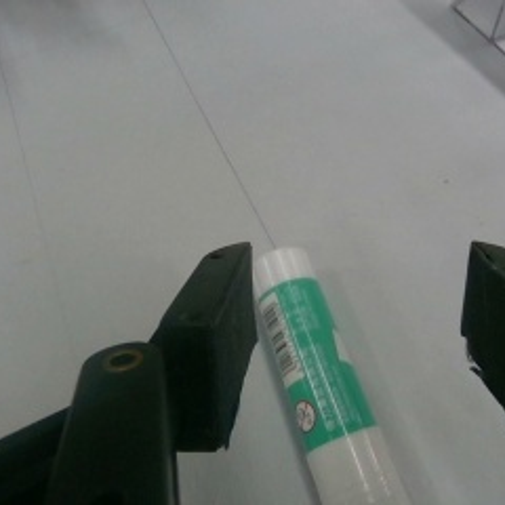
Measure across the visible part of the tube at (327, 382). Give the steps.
Real span: about 2.5 cm
Edge pixels: (286, 399), (355, 371)
Apparent span = sqrt((355 - 286)^2 + (399 - 371)^2) = 74 px
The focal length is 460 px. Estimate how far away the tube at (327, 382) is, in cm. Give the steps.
Distance = focal length * real span / apparent span = 460 * 2.5 / 74 = 15.5 cm
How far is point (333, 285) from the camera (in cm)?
19.3
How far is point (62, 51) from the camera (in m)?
0.269
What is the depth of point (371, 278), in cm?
19.4
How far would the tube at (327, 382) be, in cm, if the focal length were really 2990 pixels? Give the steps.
Distance = focal length * real span / apparent span = 2990 * 2.5 / 74 = 101.0 cm
